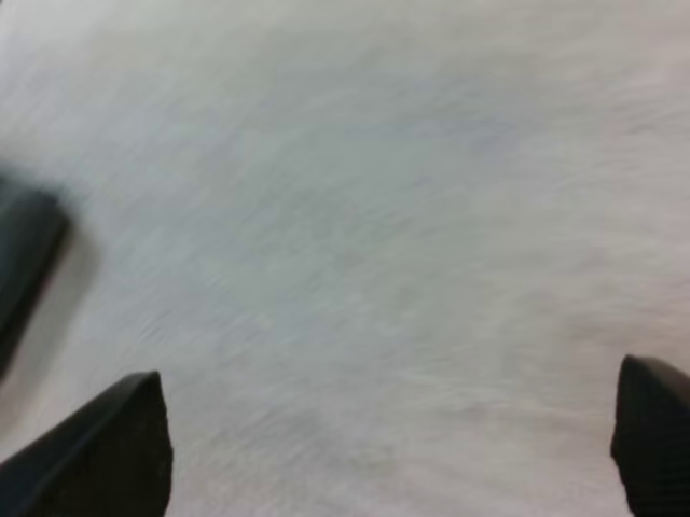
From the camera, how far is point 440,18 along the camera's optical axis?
18.34 inches

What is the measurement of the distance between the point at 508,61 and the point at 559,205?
0.109m

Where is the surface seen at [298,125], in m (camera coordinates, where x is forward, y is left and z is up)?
(0.484, 0.040, 0.106)

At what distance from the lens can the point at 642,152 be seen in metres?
0.386

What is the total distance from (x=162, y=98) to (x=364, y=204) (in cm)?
21.5

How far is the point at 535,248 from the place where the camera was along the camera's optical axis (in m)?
0.392

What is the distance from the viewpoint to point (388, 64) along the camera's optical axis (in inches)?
18.53

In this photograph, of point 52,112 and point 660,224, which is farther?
point 52,112

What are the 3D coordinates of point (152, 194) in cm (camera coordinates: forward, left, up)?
(51.6, 15.6, 5.8)

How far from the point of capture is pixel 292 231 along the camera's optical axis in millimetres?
458

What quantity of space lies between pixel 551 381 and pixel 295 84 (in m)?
0.285

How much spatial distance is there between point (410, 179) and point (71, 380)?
0.946 feet

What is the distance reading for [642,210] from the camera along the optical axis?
14.81 inches

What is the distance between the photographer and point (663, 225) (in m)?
0.370

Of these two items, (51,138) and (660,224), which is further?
(51,138)

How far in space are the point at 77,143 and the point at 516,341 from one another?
1.333 ft

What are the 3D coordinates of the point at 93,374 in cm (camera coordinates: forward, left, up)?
(48.2, 18.9, -7.7)

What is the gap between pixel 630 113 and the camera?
1.297 ft

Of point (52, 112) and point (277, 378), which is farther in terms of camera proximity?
point (52, 112)

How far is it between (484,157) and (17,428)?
391 millimetres

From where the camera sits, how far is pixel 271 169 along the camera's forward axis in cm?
48.1
